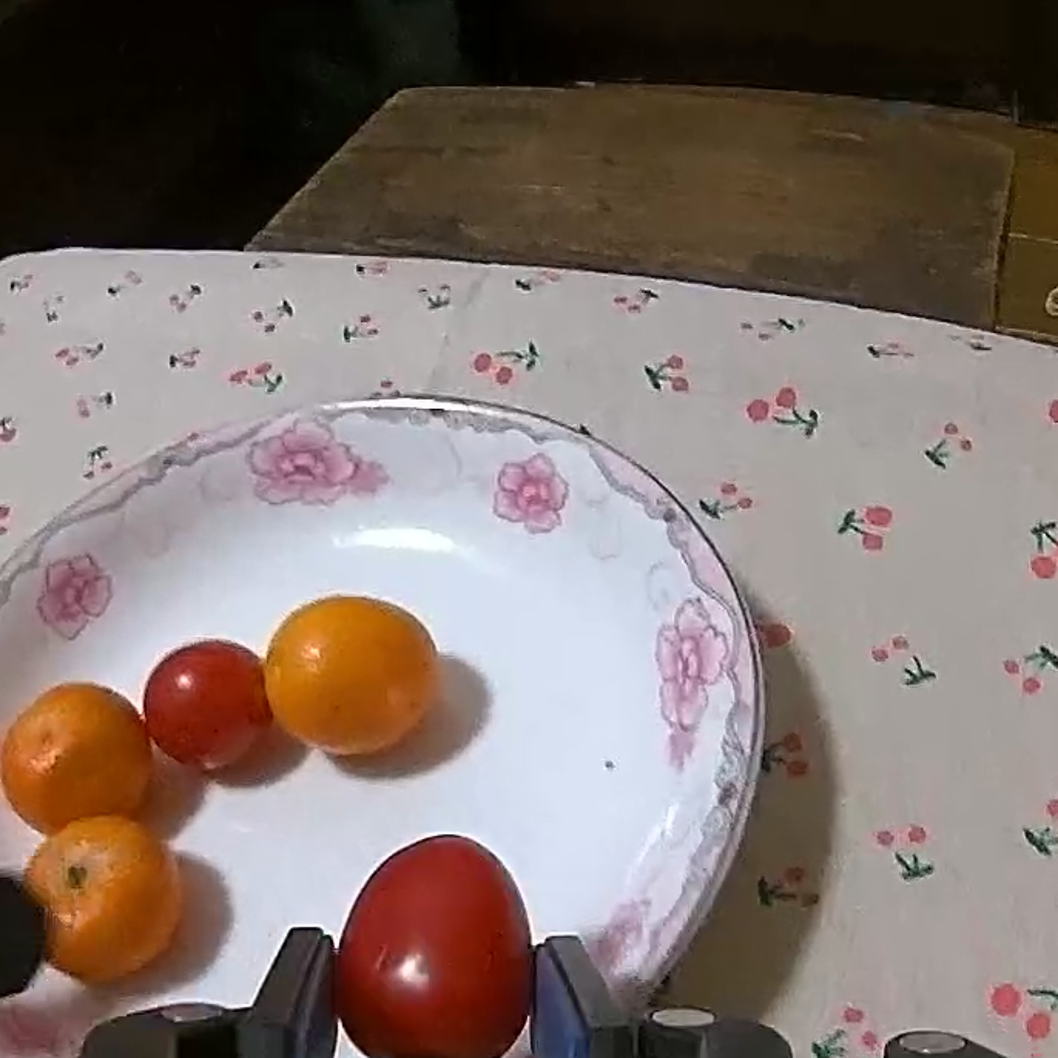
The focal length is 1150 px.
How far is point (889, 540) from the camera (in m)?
0.260
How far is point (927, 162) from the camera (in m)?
0.373
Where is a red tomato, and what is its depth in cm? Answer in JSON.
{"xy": [429, 989], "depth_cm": 13.8}
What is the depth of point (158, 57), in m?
0.616
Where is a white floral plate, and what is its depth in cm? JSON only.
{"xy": [591, 731], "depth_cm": 23.7}
